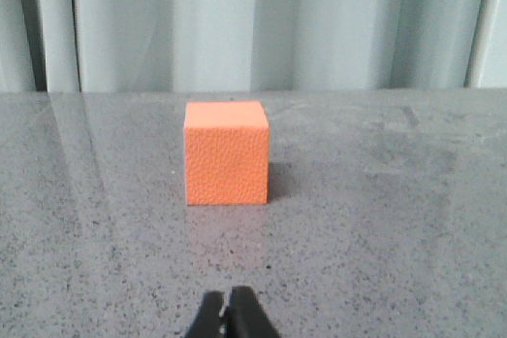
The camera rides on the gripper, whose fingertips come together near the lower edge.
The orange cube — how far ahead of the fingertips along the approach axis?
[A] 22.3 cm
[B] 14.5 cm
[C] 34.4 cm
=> A
